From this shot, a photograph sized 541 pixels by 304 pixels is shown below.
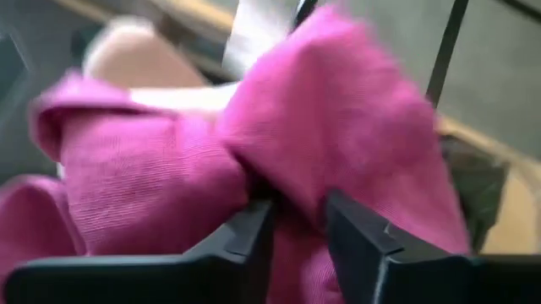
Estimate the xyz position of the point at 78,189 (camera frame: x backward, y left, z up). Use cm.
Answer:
(-9.0, 6.5, -1.2)

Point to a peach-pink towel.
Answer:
[128,51]

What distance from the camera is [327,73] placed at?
114 mm

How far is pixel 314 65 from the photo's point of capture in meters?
0.11

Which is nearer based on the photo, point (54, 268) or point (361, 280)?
point (54, 268)

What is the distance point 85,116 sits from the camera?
0.332 feet

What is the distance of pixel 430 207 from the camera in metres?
0.12

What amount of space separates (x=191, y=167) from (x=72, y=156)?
44mm

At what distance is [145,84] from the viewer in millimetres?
144

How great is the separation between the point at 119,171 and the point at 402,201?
10.8 cm

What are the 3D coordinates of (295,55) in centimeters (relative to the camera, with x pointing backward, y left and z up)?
(-10.7, -0.9, 3.8)

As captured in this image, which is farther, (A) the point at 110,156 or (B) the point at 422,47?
(B) the point at 422,47

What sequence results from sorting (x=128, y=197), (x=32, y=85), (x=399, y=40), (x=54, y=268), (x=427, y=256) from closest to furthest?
(x=54, y=268), (x=427, y=256), (x=128, y=197), (x=32, y=85), (x=399, y=40)

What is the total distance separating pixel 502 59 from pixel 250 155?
1869mm

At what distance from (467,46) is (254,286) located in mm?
1761

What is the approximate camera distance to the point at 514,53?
1449 millimetres

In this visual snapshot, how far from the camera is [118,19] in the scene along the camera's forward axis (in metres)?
0.21

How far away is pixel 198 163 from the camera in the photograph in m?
0.09
